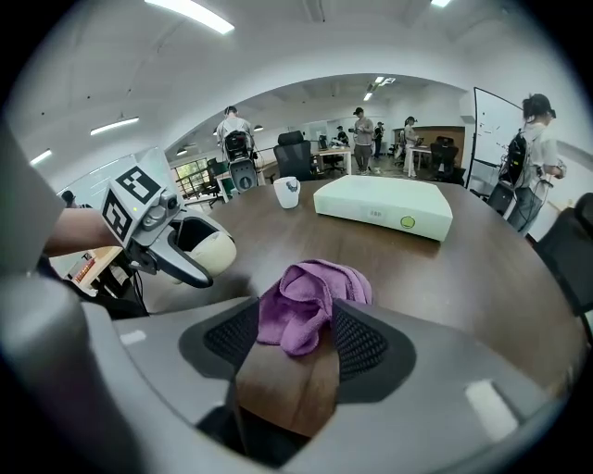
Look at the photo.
sensor-to-point at (282, 106) distance (meters)	4.0
closer one (the point at (422, 295), the point at (335, 254))	point at (422, 295)
depth at the point at (335, 125) (meters)	4.4
estimated depth of the point at (212, 149) (meters)	4.2
